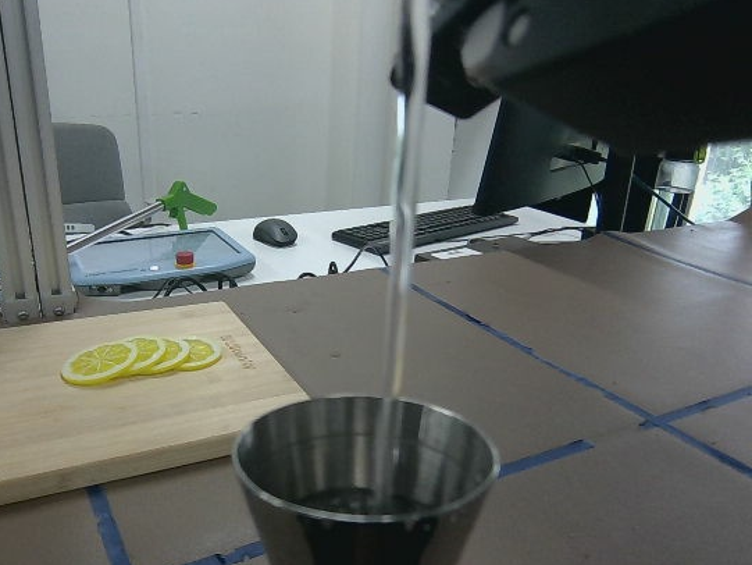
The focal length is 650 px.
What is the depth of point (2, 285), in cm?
59.7
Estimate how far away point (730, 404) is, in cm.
51.7
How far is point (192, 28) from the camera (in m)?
2.430
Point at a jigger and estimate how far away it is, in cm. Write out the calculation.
Position in the image: (360, 562)
Edges: (257, 528), (470, 528)
Apparent size = 470 − 257 = 213 px
Actual size ≈ 4.6 cm
Depth = focal length × actual size ÷ apparent size = 650 × 4.6 ÷ 213 = 14.0 cm
